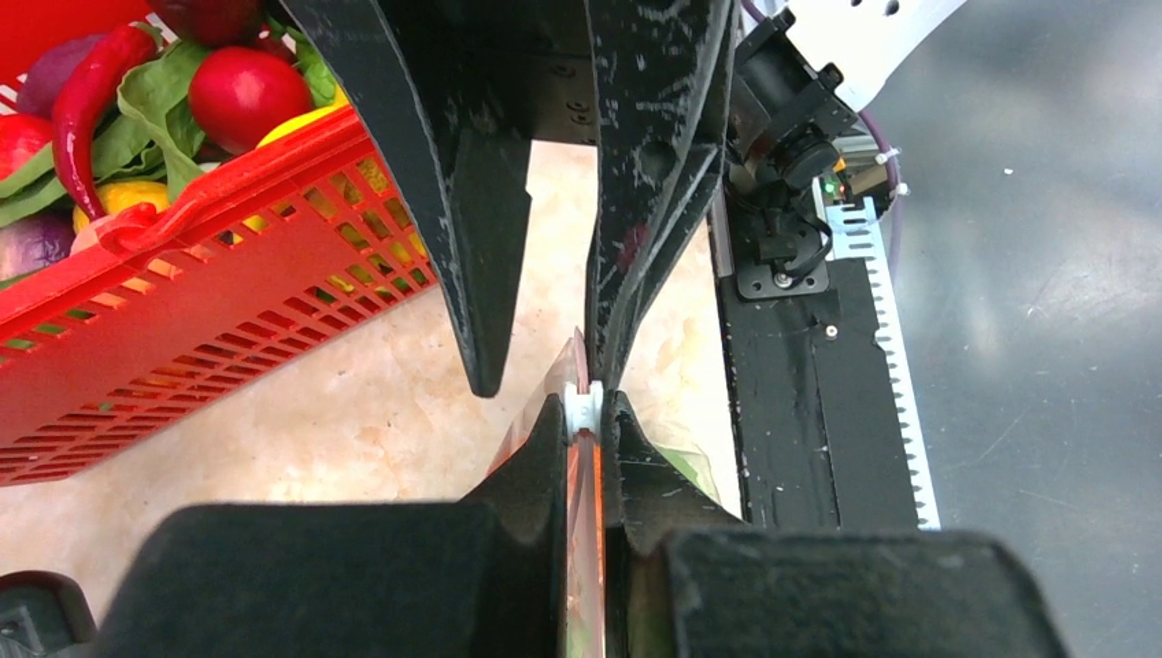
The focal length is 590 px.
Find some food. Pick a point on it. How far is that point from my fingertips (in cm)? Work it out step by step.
Where the fingertips would meet: pixel (590, 406), depth ≈ 14.9 cm
Food: pixel (248, 89), depth ≈ 40.5 cm
Ahead = object depth − fingertip depth = 40.5 − 14.9 = 25.6 cm
Right of the fingertips ≈ -23.6 cm
Down from the fingertips ≈ -18.5 cm
Straight-line distance = √(ahead² + right² + down²) = √(25.6² + (-23.6)² + (-18.5)²) = 39.4 cm
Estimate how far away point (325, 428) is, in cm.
46.4
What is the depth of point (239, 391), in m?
0.478
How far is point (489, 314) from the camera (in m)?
0.159
